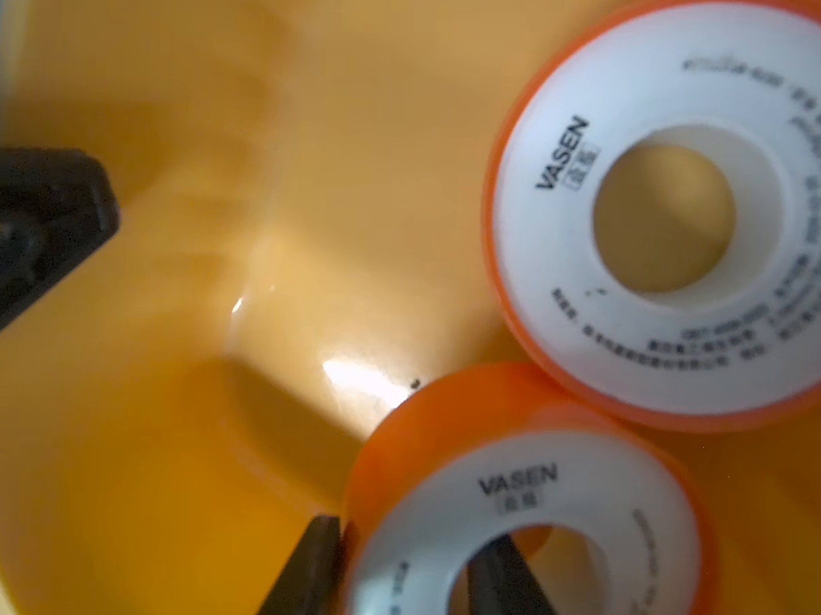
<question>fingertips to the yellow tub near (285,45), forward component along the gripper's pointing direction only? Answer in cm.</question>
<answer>I'd say 7 centimeters.</answer>
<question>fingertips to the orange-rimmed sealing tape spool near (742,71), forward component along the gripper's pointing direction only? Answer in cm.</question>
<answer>I'd say 2 centimeters.</answer>
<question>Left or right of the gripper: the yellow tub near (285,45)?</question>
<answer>That's left.</answer>
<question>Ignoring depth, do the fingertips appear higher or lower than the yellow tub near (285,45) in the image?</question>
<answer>The fingertips are lower in the image.</answer>
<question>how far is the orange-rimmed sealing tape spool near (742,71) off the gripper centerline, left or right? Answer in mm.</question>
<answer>About 57 millimeters to the right, I think.</answer>
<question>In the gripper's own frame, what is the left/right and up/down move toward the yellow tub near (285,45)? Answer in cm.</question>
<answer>The gripper should go 3 centimeters to the left and 9 centimeters up.</answer>
